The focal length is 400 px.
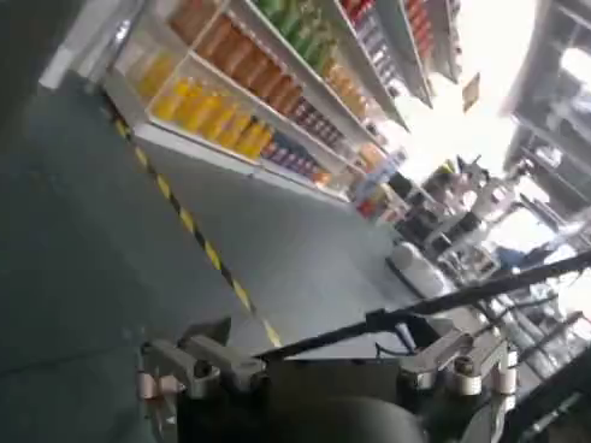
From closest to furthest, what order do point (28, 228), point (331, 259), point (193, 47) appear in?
point (28, 228) → point (193, 47) → point (331, 259)

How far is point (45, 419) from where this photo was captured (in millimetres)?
621

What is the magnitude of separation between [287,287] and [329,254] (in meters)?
0.931

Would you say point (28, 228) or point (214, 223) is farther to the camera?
point (214, 223)

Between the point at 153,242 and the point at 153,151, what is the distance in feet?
2.404

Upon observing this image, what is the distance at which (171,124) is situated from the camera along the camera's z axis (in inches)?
71.16

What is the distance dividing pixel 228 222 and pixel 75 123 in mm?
701

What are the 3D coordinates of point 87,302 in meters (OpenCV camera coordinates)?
(-0.452, 0.176, 0.866)

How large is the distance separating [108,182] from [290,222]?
4.458 ft

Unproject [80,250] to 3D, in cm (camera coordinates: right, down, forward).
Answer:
(-52.6, 7.2, 97.7)

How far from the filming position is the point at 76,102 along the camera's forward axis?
1642 mm

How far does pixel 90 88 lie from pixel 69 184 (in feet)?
2.621

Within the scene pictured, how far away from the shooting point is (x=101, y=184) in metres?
1.284

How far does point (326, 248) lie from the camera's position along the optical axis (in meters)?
2.677

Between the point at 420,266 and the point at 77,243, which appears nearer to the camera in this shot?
the point at 77,243

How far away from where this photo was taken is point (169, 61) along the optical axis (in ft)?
5.402

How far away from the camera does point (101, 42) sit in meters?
1.655

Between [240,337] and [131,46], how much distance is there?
1.311m

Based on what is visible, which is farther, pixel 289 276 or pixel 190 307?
pixel 289 276

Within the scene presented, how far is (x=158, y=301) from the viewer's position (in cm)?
103.4

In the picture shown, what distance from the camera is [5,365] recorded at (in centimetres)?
64.3

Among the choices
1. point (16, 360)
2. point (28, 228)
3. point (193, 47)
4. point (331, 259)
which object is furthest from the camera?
point (331, 259)

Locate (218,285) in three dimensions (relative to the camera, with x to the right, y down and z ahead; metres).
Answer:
(-0.251, 0.211, 1.306)
